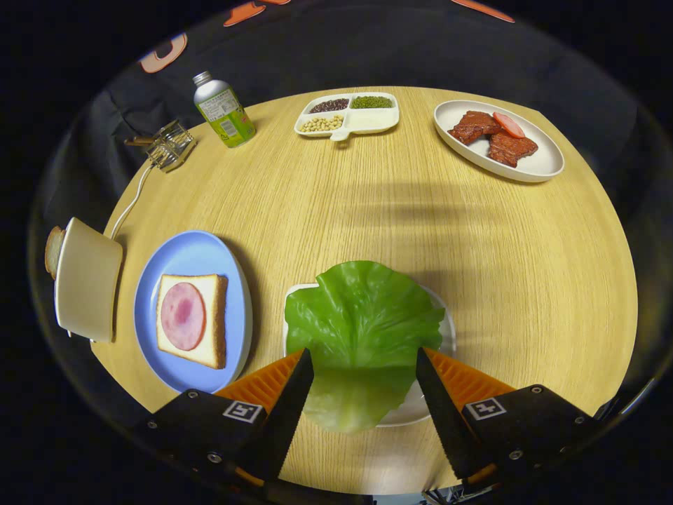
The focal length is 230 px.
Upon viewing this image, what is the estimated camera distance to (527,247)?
0.174m

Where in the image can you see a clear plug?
[170, 144]

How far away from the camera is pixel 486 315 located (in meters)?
0.160

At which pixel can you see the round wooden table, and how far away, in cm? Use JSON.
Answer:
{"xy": [470, 231], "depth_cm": 19.6}

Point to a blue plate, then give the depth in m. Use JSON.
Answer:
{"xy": [191, 252], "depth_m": 0.241}

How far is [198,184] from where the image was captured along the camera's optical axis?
325mm

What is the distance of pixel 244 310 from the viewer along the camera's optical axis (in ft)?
0.588

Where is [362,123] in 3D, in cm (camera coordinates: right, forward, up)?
(3.1, 28.9, 22.0)

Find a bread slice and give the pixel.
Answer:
[53,248]

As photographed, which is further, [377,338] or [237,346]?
[237,346]

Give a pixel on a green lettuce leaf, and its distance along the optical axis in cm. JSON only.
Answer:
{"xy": [362, 329], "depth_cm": 14.7}

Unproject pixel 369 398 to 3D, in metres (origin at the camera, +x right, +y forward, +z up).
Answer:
(0.020, 0.128, -0.116)

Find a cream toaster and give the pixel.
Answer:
(88,278)

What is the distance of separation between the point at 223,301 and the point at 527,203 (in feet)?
1.173

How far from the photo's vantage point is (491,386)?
0.071 meters

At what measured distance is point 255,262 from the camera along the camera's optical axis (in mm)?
232

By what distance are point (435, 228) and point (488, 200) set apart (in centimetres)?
7.9

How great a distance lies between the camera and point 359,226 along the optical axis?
0.733 ft

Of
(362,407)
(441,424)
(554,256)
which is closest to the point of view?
(441,424)

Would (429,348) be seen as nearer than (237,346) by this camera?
Yes

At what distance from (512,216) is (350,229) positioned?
0.581ft

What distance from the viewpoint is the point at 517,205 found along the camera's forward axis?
19.5cm

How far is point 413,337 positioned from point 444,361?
0.117 ft
